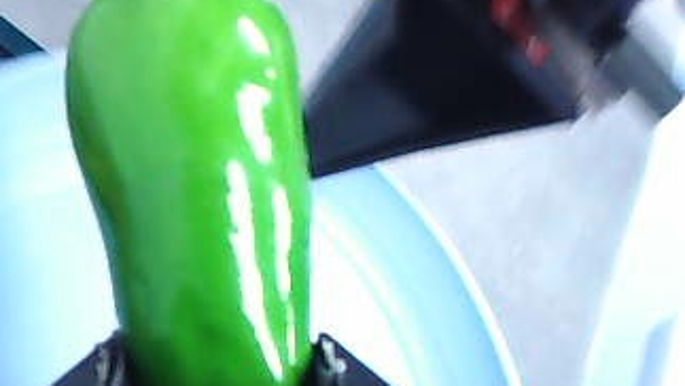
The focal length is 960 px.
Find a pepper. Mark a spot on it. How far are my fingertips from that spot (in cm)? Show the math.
Where the fingertips would meet: at (219, 367), depth ≈ 13.3 cm
Pepper: at (198, 217), depth ≈ 11.1 cm
Forward = object depth - fingertip depth = 11.1 - 13.3 = -2.2 cm
Right of the fingertips ≈ -0.2 cm
Down from the fingertips ≈ -2.2 cm
Straight-line distance = √(forward² + right² + down²) = √((-2.2)² + (-0.2)² + (-2.2)²) = 3.1 cm
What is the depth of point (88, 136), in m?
0.119
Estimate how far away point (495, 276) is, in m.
0.436
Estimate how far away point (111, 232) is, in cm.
11.7
